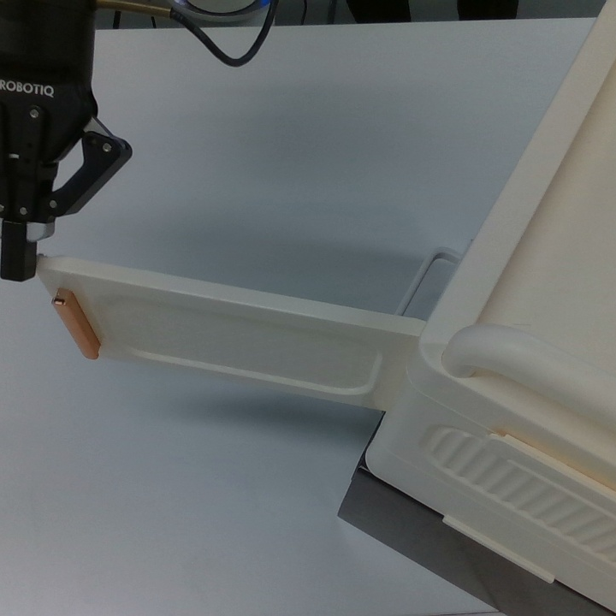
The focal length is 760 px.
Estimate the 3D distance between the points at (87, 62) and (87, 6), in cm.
3.2
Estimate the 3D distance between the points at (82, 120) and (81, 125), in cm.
0.3
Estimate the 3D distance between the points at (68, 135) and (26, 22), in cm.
6.5
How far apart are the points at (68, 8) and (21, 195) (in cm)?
11.0
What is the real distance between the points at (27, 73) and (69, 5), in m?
0.046
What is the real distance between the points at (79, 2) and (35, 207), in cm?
12.0
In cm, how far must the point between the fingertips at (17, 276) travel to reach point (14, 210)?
4.2
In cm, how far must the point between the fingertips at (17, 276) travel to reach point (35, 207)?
5.0
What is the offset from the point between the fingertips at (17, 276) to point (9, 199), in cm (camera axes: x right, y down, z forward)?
0.3, -4.5, -2.1
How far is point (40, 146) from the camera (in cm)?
44.2
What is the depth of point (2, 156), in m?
0.445
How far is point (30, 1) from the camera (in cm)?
40.9
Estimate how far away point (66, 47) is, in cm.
42.5
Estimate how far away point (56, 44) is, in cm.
42.0
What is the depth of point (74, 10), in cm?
42.5
